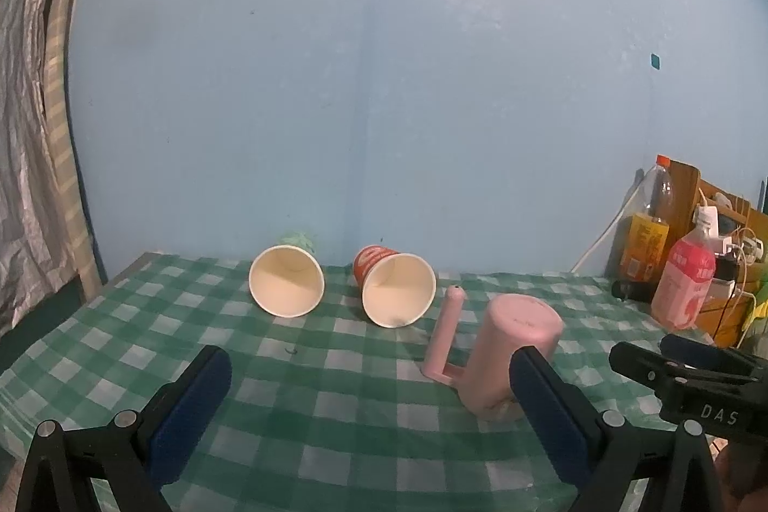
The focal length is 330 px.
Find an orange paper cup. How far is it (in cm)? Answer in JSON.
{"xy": [396, 284], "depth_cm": 41.2}
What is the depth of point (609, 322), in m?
0.403
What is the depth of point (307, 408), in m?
0.254
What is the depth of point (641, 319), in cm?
40.8
